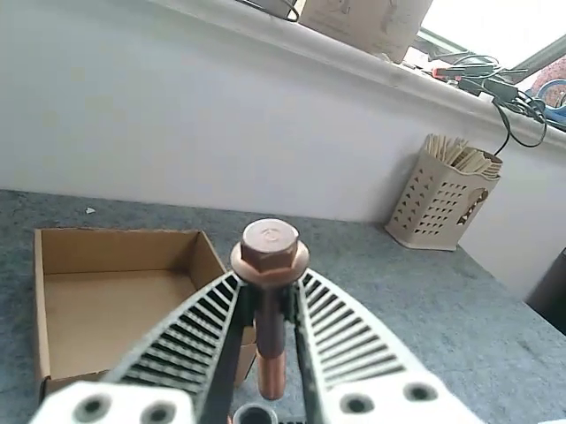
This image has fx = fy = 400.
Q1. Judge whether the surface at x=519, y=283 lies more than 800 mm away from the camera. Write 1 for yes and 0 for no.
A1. 1

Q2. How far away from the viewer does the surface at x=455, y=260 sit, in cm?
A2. 71.9 cm

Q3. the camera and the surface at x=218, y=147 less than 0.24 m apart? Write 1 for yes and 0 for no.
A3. 0

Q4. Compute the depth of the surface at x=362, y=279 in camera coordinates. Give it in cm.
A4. 55.0 cm

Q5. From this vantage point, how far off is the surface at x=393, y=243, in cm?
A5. 68.9 cm

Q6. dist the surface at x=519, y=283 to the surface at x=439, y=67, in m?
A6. 0.706 m

